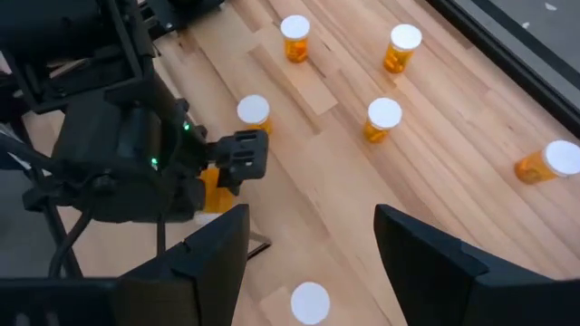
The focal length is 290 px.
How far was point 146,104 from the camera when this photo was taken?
207 mm

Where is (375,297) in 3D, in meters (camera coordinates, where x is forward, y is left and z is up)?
(0.389, -0.116, -0.177)

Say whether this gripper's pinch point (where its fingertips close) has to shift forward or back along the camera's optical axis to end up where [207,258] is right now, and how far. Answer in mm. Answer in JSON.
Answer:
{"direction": "back", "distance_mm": 44}

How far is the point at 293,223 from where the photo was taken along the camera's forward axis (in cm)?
42.8

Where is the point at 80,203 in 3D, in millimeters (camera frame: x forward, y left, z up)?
(185, 132, -24)

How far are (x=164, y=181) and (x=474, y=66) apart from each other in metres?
0.515

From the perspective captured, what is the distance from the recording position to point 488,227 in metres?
0.406

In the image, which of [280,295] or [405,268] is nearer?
[405,268]

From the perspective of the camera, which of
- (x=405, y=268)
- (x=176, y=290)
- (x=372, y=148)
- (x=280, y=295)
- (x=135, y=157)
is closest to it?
(x=176, y=290)

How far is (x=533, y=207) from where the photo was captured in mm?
410

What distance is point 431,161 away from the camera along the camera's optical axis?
17.35 inches

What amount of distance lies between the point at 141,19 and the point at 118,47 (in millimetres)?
27

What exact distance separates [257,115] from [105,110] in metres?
0.243

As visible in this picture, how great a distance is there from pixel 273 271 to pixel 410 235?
0.358 metres

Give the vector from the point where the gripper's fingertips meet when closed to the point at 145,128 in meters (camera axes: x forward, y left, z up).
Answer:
(0.088, 0.106, 0.043)

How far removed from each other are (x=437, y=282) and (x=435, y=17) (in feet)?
1.908

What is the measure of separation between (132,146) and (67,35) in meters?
0.080

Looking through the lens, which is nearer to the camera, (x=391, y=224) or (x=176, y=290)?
(x=176, y=290)

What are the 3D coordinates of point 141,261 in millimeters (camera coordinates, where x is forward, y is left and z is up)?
(425, 213, -140)

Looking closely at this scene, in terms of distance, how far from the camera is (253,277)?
40.9 centimetres

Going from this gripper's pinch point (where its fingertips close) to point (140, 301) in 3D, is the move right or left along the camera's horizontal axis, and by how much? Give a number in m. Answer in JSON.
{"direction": "left", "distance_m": 0.031}

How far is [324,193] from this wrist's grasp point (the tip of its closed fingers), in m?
0.332

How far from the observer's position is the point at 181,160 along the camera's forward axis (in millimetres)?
262

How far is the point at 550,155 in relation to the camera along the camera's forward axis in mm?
365

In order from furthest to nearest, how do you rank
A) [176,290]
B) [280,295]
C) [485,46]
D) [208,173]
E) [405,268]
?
[485,46], [280,295], [208,173], [405,268], [176,290]

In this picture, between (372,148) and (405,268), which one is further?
(372,148)

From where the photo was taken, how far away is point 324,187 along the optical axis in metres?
0.441
